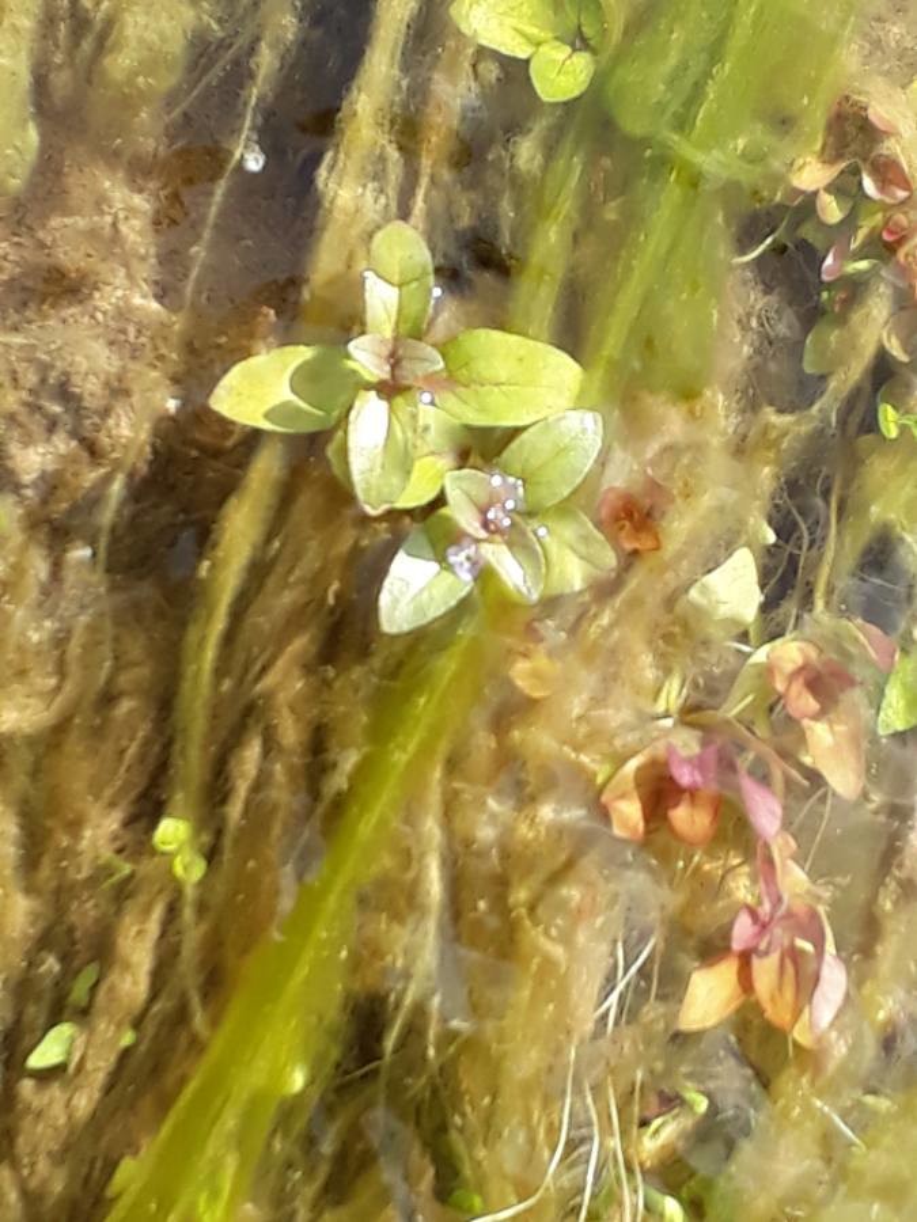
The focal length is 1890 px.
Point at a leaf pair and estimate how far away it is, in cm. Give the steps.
Location: (504, 530)
Opposite edges: (382, 622), (599, 446)
Apparent size = √((599 − 382)² + (622 − 446)²) = 279 px
Physical size ≈ 2.5 cm
Distance = focal length × physical size ÷ apparent size = 1890 × 2.5 ÷ 279 = 16.9 cm
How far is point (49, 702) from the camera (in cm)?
16.8
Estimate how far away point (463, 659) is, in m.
0.17
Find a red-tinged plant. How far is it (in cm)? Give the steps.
Location: (773, 957)
Opposite edges: (768, 1020), (792, 841)
Apparent size = √((792 − 768)² + (1020 − 841)²) = 181 px
Physical size ≈ 1.7 cm
Distance = focal length × physical size ÷ apparent size = 1890 × 1.7 ÷ 181 = 17.8 cm
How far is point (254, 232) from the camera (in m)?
0.17
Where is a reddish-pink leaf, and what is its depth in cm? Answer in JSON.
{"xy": [713, 993], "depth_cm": 17.6}
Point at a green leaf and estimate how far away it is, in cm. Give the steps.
Location: (288, 390)
Opposite edges: (211, 399), (364, 380)
Apparent size = √((364 − 211)² + (399 − 380)²) = 154 px
Physical size ≈ 1.4 cm
Distance = focal length × physical size ÷ apparent size = 1890 × 1.4 ÷ 154 = 17.2 cm
